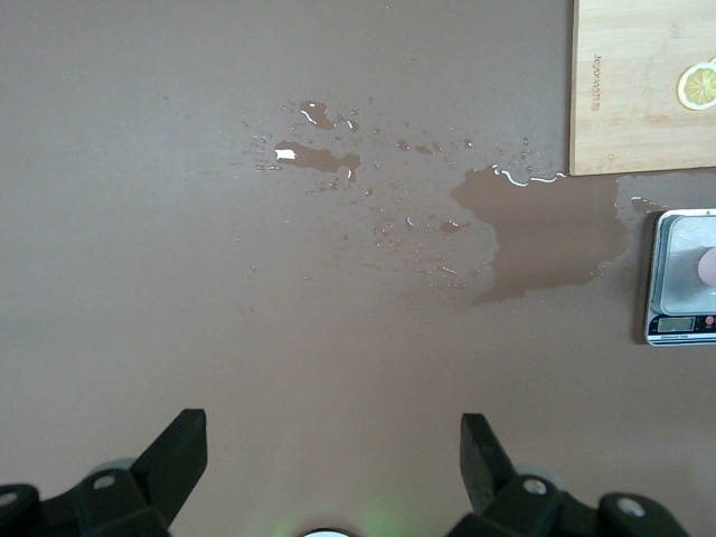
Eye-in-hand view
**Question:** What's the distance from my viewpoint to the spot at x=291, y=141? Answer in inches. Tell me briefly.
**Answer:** Roughly 23.1 inches.

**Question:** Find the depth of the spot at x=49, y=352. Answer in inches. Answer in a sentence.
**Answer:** It's about 25.1 inches away.

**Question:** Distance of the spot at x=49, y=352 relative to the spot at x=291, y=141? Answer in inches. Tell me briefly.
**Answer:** About 18.7 inches, straight-line.

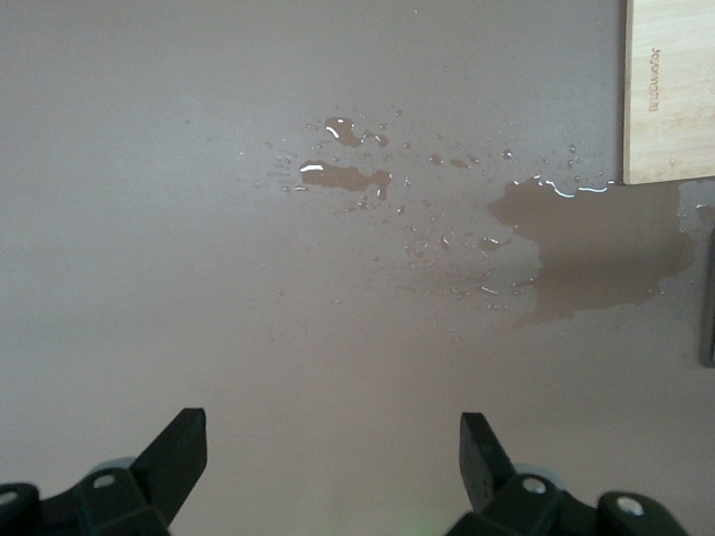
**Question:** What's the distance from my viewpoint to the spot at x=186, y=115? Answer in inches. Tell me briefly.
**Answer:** Roughly 21.7 inches.

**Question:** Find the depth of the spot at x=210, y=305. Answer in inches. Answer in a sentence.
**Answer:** It's about 23.9 inches away.

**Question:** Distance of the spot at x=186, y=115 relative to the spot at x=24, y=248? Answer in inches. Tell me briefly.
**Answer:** About 11.9 inches, straight-line.

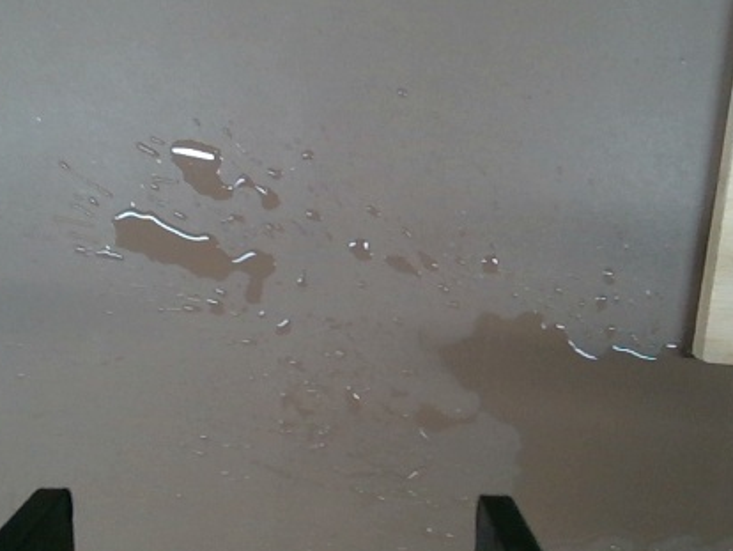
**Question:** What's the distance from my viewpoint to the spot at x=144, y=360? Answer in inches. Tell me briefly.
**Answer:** Roughly 19.2 inches.

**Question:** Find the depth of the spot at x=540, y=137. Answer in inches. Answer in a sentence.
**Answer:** It's about 18.3 inches away.

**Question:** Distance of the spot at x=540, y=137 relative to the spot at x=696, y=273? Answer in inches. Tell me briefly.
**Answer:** About 5.6 inches, straight-line.

